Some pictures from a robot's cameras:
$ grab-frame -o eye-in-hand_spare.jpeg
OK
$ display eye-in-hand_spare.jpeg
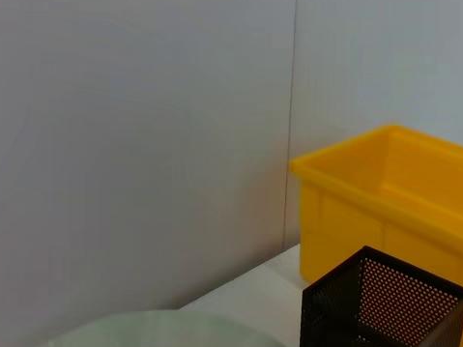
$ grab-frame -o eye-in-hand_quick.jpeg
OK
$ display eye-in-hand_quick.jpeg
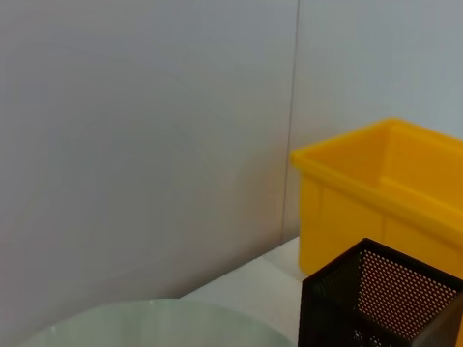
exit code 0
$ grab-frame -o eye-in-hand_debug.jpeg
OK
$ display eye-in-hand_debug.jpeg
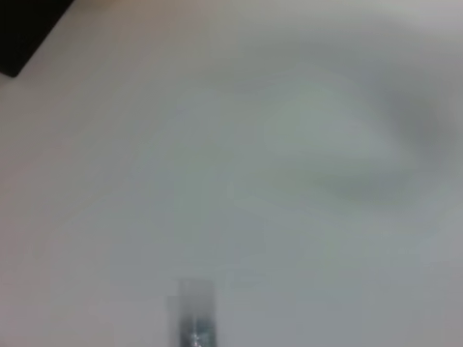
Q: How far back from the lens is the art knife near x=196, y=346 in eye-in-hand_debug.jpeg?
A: about 23.6 cm
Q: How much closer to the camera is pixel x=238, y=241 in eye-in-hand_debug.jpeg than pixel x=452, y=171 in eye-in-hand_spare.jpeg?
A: 26.4 cm
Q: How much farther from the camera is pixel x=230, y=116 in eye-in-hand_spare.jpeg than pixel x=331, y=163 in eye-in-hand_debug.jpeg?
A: 21.1 cm
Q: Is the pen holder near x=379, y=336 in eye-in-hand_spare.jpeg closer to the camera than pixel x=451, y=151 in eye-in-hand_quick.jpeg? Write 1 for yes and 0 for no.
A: 1
